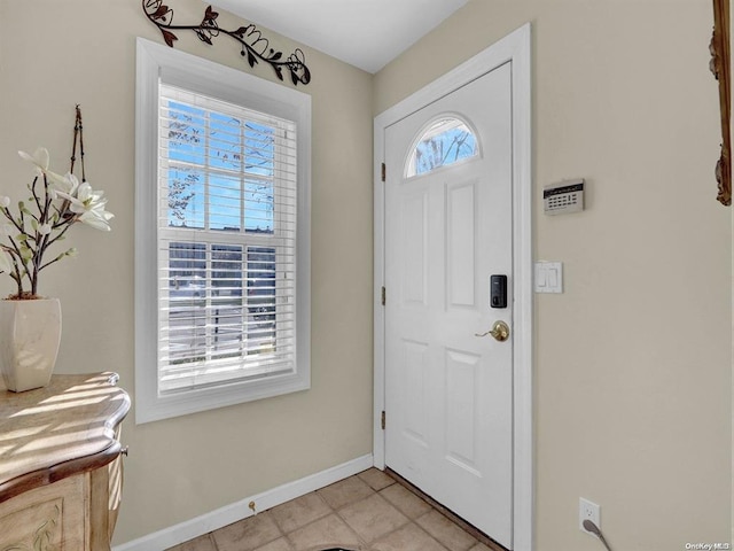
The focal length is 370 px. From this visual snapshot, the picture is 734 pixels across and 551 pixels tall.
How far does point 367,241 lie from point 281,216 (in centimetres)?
58

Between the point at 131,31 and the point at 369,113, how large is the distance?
130 centimetres

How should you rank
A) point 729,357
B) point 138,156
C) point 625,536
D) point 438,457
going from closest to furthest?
point 729,357 < point 625,536 < point 138,156 < point 438,457

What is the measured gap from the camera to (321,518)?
186cm

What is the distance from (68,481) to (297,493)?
5.01 ft

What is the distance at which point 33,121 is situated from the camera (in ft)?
4.59

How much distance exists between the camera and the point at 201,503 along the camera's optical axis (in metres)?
1.75

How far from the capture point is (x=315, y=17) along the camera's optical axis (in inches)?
74.1

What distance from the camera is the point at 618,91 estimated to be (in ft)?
4.21

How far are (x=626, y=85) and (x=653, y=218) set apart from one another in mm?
471

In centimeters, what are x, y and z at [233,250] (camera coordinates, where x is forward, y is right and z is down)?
(187, -68, -12)

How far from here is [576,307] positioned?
1.39 meters

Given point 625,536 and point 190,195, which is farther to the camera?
point 190,195

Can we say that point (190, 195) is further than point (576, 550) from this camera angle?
Yes

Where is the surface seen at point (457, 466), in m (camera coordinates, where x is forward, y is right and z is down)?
(1.85, 0.45, 0.95)

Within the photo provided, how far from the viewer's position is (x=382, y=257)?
230cm

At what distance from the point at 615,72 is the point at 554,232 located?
577 millimetres

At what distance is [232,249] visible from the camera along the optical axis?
186cm

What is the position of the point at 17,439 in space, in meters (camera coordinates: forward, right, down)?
(0.78, -0.74, 0.35)

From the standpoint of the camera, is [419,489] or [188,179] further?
[419,489]

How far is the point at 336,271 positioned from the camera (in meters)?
2.21

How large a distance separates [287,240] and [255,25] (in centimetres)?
112

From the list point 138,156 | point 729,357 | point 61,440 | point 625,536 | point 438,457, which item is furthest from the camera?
point 438,457
